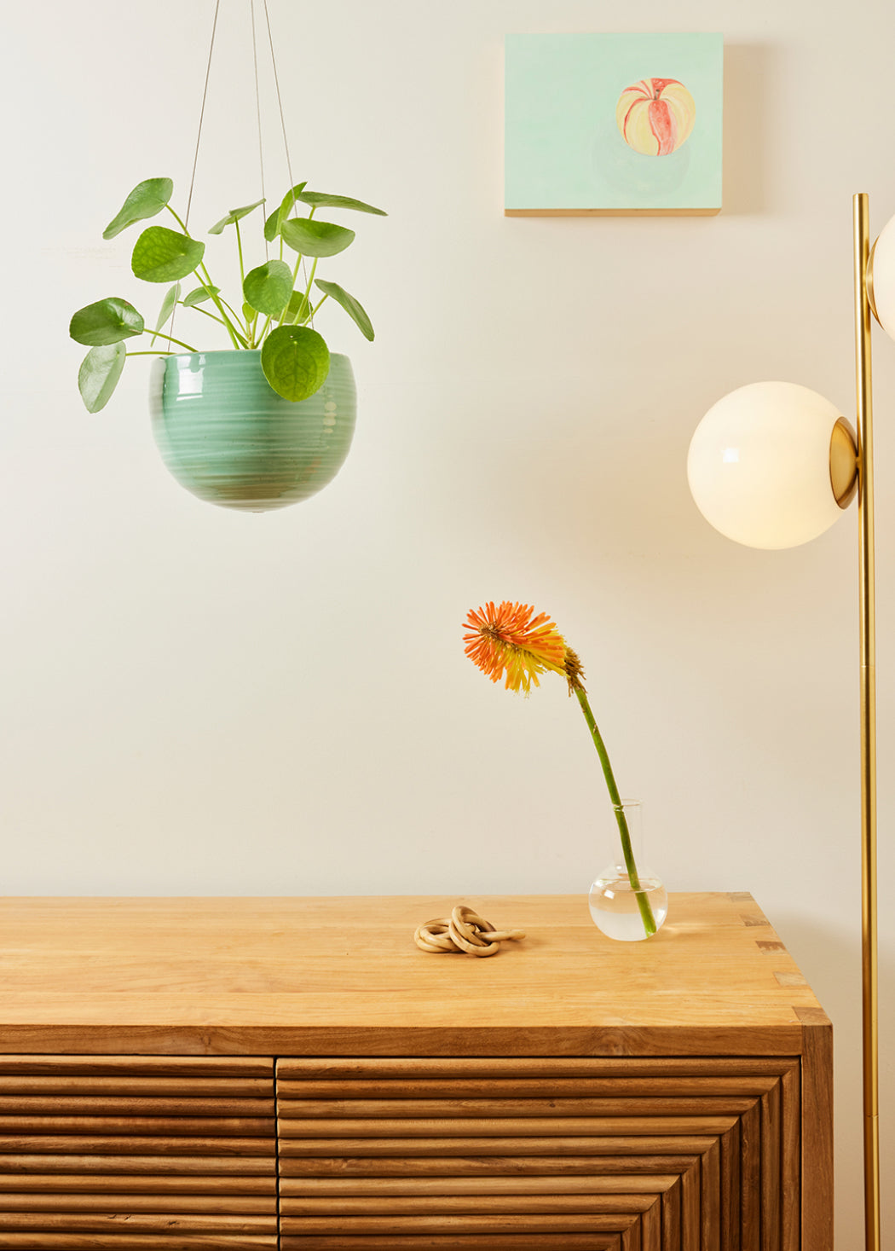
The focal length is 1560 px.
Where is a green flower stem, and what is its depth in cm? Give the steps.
Position in the image: (618, 814)
Endpoints: (580, 687), (653, 932)
Span in pixels = √((653 − 580)² + (932 − 687)²) = 256 px
Real span ≈ 27.2 cm
Distance = focal length × real span ÷ span in pixels = 1560 × 27.2 ÷ 256 = 165.8 cm
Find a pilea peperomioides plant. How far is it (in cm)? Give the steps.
Position in the image: (259, 300)
Endpoints: (72, 321), (383, 216)
Span in pixels = √((383 − 72)² + (321 − 216)²) = 328 px
Real span ≈ 32.6 cm
Distance = focal length × real span ÷ span in pixels = 1560 × 32.6 ÷ 328 = 155.0 cm
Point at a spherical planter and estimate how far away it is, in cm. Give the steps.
Position in the image: (248, 429)
Endpoints: (150, 407), (348, 449)
Span in pixels = √((348 − 150)² + (449 − 407)²) = 202 px
Real span ≈ 20.6 cm
Distance = focal length × real span ÷ span in pixels = 1560 × 20.6 ÷ 202 = 159.1 cm
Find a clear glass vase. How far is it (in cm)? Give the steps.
Position in the image: (627, 881)
Endpoints: (624, 800), (630, 941)
Span in pixels = √((630 − 624)² + (941 − 800)²) = 141 px
Real span ≈ 15.1 cm
Distance = focal length × real span ÷ span in pixels = 1560 × 15.1 ÷ 141 = 167.1 cm
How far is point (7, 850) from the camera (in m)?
1.93
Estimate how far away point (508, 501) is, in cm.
188.6
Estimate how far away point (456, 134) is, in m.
1.85
